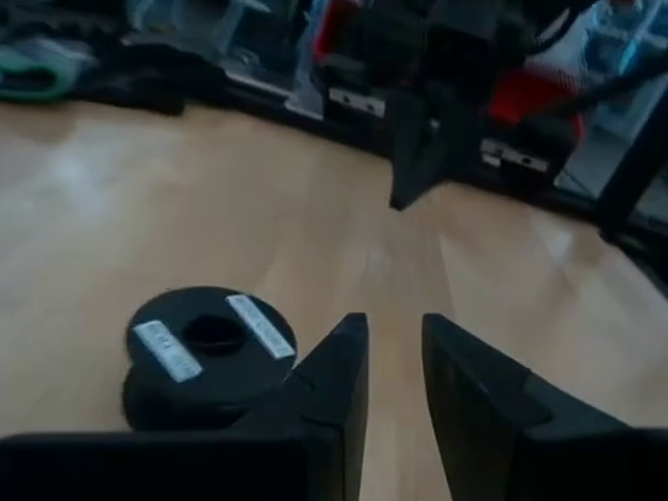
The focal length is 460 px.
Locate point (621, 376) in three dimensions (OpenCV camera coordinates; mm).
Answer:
(196, 86, 303)

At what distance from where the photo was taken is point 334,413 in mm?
61

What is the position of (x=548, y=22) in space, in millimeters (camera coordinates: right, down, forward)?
(151, -161, 317)

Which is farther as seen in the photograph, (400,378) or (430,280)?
(430,280)

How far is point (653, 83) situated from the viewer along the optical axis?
507 mm

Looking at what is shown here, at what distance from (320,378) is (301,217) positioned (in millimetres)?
309

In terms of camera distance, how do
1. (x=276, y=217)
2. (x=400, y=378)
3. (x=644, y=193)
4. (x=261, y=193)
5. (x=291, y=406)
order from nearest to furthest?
(x=291, y=406), (x=400, y=378), (x=276, y=217), (x=261, y=193), (x=644, y=193)

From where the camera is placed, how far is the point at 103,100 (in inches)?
18.36

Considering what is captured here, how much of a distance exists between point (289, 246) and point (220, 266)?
59 millimetres

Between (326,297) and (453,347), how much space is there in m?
0.210

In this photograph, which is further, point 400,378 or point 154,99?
point 154,99

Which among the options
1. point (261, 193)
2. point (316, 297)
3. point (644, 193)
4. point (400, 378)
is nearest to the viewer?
point (400, 378)

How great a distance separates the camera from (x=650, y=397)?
0.291 m

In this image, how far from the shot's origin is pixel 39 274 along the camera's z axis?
242 millimetres

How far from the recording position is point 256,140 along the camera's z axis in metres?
0.502

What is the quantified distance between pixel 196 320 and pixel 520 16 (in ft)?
0.852

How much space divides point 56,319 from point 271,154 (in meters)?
0.295

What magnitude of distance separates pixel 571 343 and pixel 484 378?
0.295 m

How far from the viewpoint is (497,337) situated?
0.998ft

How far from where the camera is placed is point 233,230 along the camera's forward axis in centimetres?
33.0

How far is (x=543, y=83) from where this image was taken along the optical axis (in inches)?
69.14

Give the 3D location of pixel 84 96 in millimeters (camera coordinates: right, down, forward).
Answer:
(-241, -149, 458)

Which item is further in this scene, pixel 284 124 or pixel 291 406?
pixel 284 124
